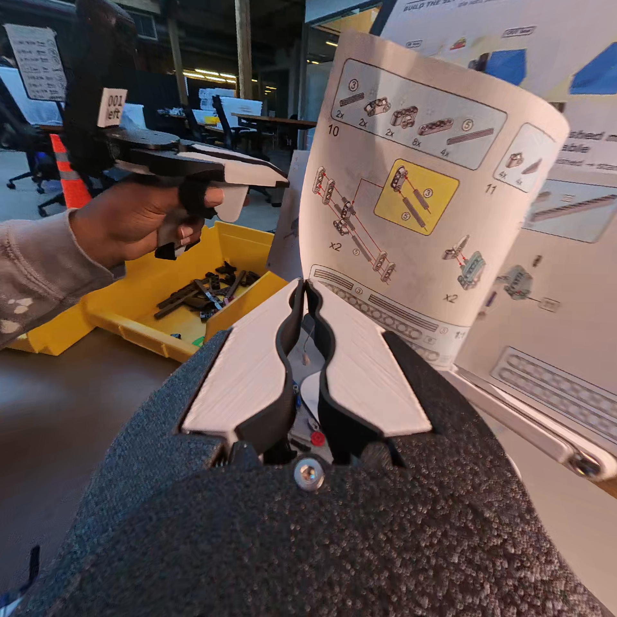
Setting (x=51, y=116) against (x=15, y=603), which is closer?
(x=15, y=603)

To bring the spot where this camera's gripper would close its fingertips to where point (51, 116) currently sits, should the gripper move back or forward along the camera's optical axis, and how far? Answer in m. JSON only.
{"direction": "forward", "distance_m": 1.775}

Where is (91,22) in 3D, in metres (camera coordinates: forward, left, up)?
(0.181, 0.151, 0.200)

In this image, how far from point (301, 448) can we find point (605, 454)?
0.23m

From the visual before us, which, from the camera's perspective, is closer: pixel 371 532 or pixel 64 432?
pixel 371 532

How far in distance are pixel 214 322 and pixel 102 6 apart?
0.840 feet

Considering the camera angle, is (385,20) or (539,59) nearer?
(539,59)

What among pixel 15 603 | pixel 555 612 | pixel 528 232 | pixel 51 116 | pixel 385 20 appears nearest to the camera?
pixel 555 612

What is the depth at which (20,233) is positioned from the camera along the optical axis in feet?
0.76

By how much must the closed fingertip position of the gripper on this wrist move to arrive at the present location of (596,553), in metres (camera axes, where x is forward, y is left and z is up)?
(0.078, -0.257, -0.233)

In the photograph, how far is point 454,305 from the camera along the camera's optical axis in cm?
13.7

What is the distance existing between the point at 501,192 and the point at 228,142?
3.65 meters

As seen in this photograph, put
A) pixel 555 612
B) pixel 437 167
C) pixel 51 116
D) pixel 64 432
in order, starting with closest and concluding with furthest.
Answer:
pixel 555 612 → pixel 437 167 → pixel 64 432 → pixel 51 116

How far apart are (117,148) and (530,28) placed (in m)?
0.30

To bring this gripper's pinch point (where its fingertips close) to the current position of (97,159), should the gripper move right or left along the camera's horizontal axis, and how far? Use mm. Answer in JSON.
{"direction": "left", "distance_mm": 187}

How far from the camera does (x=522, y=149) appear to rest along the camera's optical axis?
0.11 meters

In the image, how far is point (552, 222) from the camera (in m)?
0.14

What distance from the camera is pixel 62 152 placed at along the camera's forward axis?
1.94m

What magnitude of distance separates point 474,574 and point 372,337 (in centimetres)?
6.2

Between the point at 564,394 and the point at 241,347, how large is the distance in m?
0.17

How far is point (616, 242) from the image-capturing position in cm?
12.9

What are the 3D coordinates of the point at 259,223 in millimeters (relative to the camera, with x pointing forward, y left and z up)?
(2849, 539, 935)

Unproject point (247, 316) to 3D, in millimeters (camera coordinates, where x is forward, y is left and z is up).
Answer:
(104, 24, -3)

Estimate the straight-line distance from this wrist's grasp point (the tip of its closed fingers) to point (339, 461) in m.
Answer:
0.22

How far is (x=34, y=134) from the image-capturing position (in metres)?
2.11

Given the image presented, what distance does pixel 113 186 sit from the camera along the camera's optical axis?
0.24 meters

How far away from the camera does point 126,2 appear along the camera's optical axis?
488.5 cm
